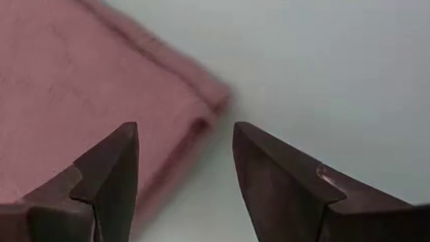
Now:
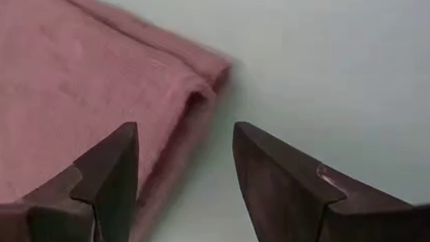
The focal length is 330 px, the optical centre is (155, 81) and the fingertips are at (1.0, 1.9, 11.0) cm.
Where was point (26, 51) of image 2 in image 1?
[29, 46]
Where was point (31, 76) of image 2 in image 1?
[32, 72]
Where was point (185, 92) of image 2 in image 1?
[187, 109]
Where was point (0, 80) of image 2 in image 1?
[1, 69]
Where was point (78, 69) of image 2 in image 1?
[84, 71]
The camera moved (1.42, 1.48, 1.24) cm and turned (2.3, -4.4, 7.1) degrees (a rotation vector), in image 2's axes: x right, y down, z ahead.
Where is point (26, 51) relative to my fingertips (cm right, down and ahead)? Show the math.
Match in image 1: (29, 46)
Lens distortion: small
Without the rotation = (29, 46) rotated by (-2.3, 4.4, -7.1) degrees = (55, 74)
Shift in x = 55 - 26 = 29 px
Pixels from centre = 55 - 155 = -100 px
Depth = (focal length · move right - pixels from centre · move ahead) / shift = (330 · 1.42 - (-100) · 1.24) / 29 = (468.6 - (-124)) / 29 = 592.6 / 29 = 20.4 cm
Right of the camera = (x - centre x) · depth / focal length = (26 - 155) · 20.4 / 330 = -8.0 cm
Down from the camera = (y - centre y) · depth / focal length = (51 - 81) · 20.4 / 330 = -1.9 cm
Offset = (right, down, depth) - fingertips = (-8.0, -1.9, 20.4) - (1.0, 1.9, 11.0) = (-9.0, -3.8, 9.4) cm
Would the fingertips close on that exact spot? no
